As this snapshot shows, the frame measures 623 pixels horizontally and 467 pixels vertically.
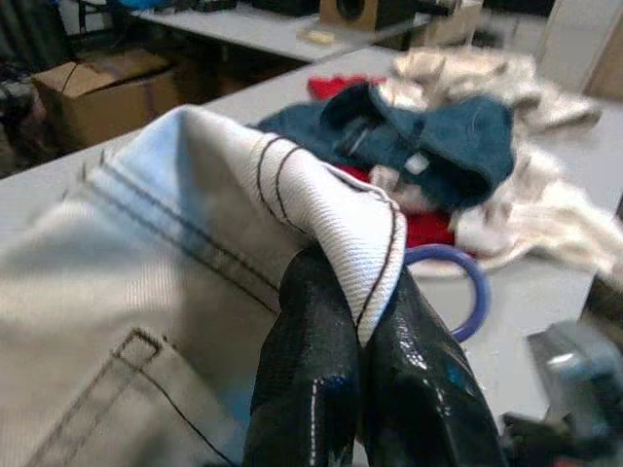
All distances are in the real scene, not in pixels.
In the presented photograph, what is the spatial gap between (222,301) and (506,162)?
1.221 feet

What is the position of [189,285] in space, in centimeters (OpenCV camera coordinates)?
(-3.3, 1.2, 10.4)

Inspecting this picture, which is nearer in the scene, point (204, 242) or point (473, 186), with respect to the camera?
point (204, 242)

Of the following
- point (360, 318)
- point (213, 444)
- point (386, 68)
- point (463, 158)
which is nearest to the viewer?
point (360, 318)

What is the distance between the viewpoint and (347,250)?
0.066 meters

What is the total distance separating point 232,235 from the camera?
0.100 meters

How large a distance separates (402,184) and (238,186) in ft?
1.225

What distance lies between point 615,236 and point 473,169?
0.194 metres

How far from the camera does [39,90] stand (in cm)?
115.0

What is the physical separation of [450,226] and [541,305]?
0.119 meters

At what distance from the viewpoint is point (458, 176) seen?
423mm

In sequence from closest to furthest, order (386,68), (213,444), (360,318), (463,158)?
(360,318), (213,444), (463,158), (386,68)

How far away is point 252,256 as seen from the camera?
0.326 feet

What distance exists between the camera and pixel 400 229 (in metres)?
0.068

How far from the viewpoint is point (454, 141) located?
41.5cm

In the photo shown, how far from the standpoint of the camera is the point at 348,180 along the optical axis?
77mm

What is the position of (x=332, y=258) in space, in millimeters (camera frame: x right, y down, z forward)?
(3, 3, 68)

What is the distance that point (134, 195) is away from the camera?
0.102 meters

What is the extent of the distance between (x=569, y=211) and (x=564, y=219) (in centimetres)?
1.6

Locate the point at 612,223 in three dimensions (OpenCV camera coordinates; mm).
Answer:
(351, -19, 455)

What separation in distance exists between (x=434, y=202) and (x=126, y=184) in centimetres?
37.7

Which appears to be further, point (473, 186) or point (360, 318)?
point (473, 186)

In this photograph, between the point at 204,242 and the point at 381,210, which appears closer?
the point at 381,210
